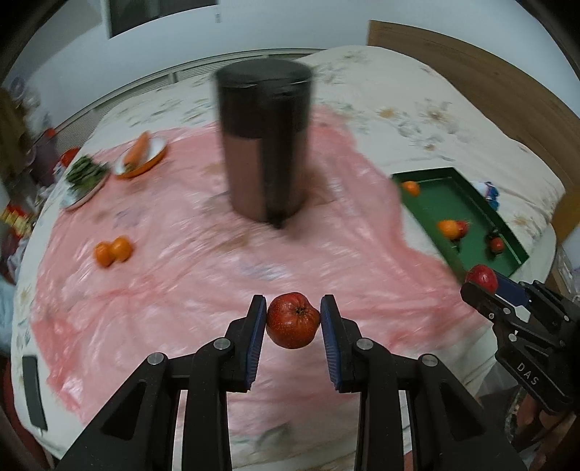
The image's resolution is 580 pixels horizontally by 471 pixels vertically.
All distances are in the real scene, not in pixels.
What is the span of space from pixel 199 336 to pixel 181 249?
0.461 feet

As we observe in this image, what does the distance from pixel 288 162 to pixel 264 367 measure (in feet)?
0.703

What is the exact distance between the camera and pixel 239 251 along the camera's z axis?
30.7 cm

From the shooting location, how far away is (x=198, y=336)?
0.740ft

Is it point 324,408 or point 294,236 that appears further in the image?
point 294,236

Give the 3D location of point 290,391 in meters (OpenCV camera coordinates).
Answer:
(0.000, 0.153, 0.194)

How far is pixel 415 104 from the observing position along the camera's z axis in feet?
1.976

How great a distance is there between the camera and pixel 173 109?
68.4cm

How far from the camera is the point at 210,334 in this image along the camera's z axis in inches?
8.99

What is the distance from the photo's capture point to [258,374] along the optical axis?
8.03 inches

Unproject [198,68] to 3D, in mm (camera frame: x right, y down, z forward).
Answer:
(-783, -1492, 1322)

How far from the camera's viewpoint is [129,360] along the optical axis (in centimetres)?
19.8

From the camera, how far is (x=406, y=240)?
0.329m

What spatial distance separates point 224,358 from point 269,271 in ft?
0.704

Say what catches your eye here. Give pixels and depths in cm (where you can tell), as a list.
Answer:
- black phone [34,391]
- small red fruit [293,321]: 10.9 cm
- tall dark canister [264,141]
- carrot [139,154]: 43.8 cm
- pink sheet [181,275]: 27.8 cm

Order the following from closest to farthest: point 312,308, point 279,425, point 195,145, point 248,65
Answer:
point 312,308
point 279,425
point 248,65
point 195,145

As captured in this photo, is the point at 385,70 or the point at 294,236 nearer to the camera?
the point at 294,236

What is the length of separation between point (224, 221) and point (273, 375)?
242 mm
